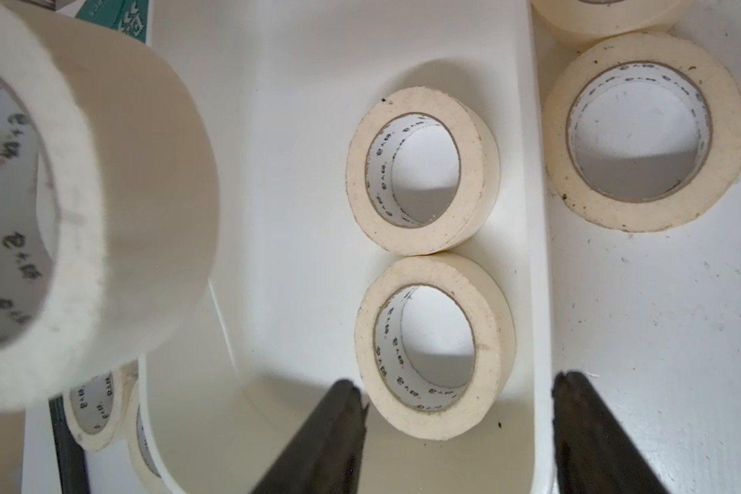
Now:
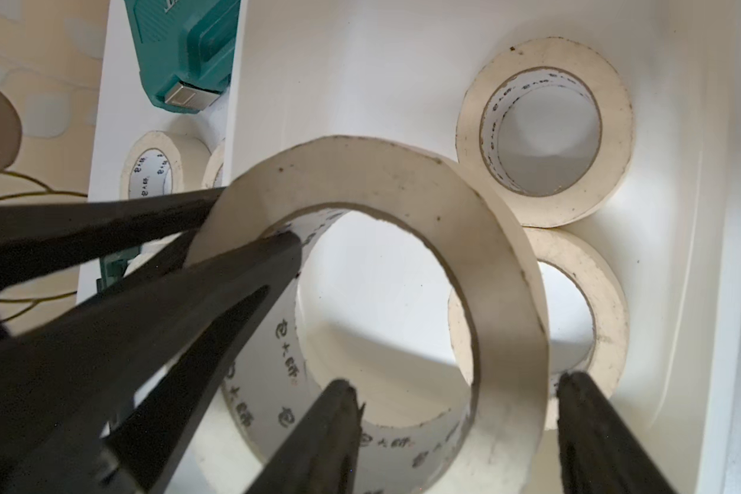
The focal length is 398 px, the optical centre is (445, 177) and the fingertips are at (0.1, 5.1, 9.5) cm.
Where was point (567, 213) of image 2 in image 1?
[441, 239]
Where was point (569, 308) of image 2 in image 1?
[455, 324]
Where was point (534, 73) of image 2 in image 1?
[404, 119]
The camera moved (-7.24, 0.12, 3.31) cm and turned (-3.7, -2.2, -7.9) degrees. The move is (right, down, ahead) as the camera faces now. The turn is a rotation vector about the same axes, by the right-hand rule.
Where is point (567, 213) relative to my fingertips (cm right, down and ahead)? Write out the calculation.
Same point in image 1: (441, 239)
Lens distortion: small
Without the rotation = (441, 239) rotated by (3.7, 2.2, 7.9) degrees = (450, 213)
Disparity in x = 450 - 567 = -117 px
Pixels from centre = 450 - 445 = 5 px
Depth = (focal length * move right - pixels from centre * move ahead) / disparity = (398 * (-7.24) - 5 * 3.31) / (-117) = (-2881.52 - 16.55) / (-117) = -2898.07 / (-117) = 24.8 cm
Right of the camera = (x - centre x) * depth / focal length = (567 - 445) * 24.8 / 398 = 7.6 cm
Down from the camera = (y - centre y) * depth / focal length = (213 - 177) * 24.8 / 398 = 2.2 cm
From the fingertips = (right, down, depth) - fingertips = (7.6, 2.2, 24.8) - (0.1, 5.1, 9.5) = (7.5, -2.9, 15.3) cm
If I closed now, would that point be between the fingertips? no
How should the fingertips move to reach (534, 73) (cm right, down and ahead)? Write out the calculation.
Same point in image 1: (404, 119)
Lens distortion: small
Without the rotation = (404, 119) rotated by (3.7, 2.2, 7.9) degrees = (429, 89)
Disparity in x = 429 - 534 = -105 px
Pixels from centre = 429 - 445 = -16 px
Depth = (focal length * move right - pixels from centre * move ahead) / disparity = (398 * (-7.24) - (-16) * 3.31) / (-105) = (-2881.52 - (-52.96)) / (-105) = -2828.56 / (-105) = 26.9 cm
Right of the camera ≈ 6.0 cm
Down from the camera ≈ -6.6 cm
From the fingertips = (right, down, depth) - fingertips = (6.0, -6.6, 26.9) - (0.1, 5.1, 9.5) = (5.9, -11.7, 17.4) cm
If I closed now, would that point be between the fingertips? no
